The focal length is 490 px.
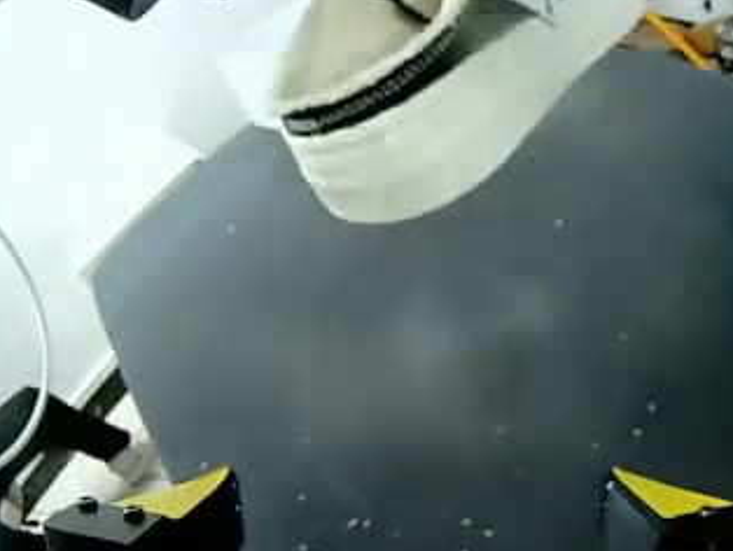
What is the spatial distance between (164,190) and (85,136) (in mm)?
455

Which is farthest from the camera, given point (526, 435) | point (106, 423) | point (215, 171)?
point (106, 423)

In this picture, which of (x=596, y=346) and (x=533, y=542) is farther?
(x=596, y=346)

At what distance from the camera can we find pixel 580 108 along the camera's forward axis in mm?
465

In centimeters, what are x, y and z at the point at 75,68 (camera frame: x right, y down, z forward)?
(-89.5, -63.1, 121.6)

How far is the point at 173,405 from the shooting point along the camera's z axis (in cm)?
43.0

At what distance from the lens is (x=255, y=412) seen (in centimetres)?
38.0

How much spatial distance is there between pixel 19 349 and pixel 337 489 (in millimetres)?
1612

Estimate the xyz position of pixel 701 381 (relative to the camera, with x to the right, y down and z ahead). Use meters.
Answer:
(0.201, 0.062, 0.243)

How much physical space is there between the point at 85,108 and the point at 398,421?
57.33 inches

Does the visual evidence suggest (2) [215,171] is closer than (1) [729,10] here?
Yes

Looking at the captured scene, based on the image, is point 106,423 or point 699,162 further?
point 106,423

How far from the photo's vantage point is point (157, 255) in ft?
2.09

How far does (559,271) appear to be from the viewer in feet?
1.13

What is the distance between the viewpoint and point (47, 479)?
153.9cm

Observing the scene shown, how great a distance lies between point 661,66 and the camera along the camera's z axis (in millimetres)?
463

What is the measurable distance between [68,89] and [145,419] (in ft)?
4.17

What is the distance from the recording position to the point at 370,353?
1.211 ft

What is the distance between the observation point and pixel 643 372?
0.872 feet

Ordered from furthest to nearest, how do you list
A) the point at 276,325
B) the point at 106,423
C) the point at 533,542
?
the point at 106,423
the point at 276,325
the point at 533,542

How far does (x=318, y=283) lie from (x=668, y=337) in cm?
29.6

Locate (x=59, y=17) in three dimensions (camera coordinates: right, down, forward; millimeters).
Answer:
(-933, -771, 1112)

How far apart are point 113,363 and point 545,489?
1716 mm
